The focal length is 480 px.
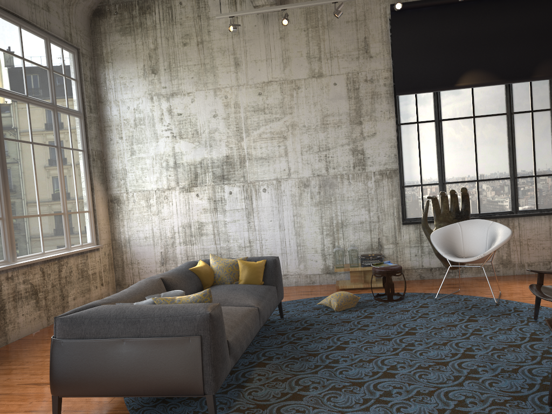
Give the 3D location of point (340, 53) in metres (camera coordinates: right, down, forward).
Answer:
(1.07, -2.80, 7.92)

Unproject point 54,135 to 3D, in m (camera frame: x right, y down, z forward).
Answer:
(-3.41, -1.34, 7.35)

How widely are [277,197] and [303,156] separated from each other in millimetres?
826

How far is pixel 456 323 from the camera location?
17.5 ft

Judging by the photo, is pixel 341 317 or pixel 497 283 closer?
pixel 341 317

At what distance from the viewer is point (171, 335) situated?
131 inches

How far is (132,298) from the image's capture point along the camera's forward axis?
4.13 metres

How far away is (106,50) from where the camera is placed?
8499mm

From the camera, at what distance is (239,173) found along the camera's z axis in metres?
8.30

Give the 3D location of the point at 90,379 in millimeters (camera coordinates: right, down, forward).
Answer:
(-1323, 1121, 3404)

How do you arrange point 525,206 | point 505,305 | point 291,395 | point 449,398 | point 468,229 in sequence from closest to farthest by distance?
point 449,398 < point 291,395 < point 505,305 < point 468,229 < point 525,206

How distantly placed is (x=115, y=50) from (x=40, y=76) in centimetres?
174

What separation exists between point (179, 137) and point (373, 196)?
3522 mm

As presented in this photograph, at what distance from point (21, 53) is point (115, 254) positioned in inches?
143

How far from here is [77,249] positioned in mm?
7625

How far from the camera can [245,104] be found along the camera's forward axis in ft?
26.9

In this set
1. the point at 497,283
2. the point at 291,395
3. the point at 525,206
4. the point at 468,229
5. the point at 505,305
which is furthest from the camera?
the point at 525,206

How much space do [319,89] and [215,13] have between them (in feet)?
7.32

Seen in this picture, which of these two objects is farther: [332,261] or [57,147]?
[332,261]

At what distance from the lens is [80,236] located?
7872 millimetres

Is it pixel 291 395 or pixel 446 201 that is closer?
pixel 291 395

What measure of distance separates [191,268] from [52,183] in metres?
3.09

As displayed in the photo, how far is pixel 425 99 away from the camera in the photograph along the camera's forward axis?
7.87m
